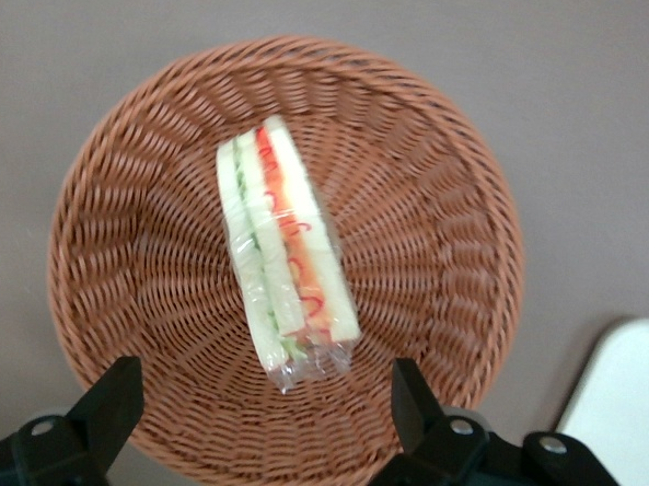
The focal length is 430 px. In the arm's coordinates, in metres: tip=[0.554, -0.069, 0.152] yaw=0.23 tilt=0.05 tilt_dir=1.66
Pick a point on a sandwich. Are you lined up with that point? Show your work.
Sandwich: at (282, 251)
Going straight down, the gripper lands at: (274, 336)
Gap right in the picture ~ 0.003 m
Gap up in the picture ~ 0.035 m
Picture right, in the arm's axes = (cos(yaw), sin(yaw)) = (cos(0.23), sin(0.23)) = (0.974, 0.228)
Picture up, in the arm's axes = (-sin(yaw), cos(yaw)) = (-0.228, 0.974)
Move = gap right * picture right + gap up * picture up = 0.003 * (0.974, 0.228) + 0.035 * (-0.228, 0.974) = (-0.005, 0.035) m
Goal = tip + move = (0.554, -0.069) + (-0.005, 0.035) = (0.549, -0.034) m
Length of the move = sqrt((-0.005)**2 + 0.035**2) = 0.035 m
Lined up (within 0.02 m)? 0.035 >= 0.02, so no
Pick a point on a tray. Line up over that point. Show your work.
Tray: at (616, 398)
Going straight down, the gripper lands at: (274, 336)
Gap right in the picture ~ 0.260 m
Gap up in the picture ~ -0.105 m
Picture right, in the arm's axes = (cos(yaw), sin(yaw)) = (cos(0.23), sin(0.23)) = (0.974, 0.228)
Picture up, in the arm's axes = (-sin(yaw), cos(yaw)) = (-0.228, 0.974)
Move = gap right * picture right + gap up * picture up = 0.260 * (0.974, 0.228) + (-0.105) * (-0.228, 0.974) = (0.277, -0.043) m
Goal = tip + move = (0.554, -0.069) + (0.277, -0.043) = (0.831, -0.112) m
Length of the move = sqrt(0.277**2 + (-0.043)**2) = 0.280 m
Lined up already (within 0.02 m)? 0.280 >= 0.02, so no
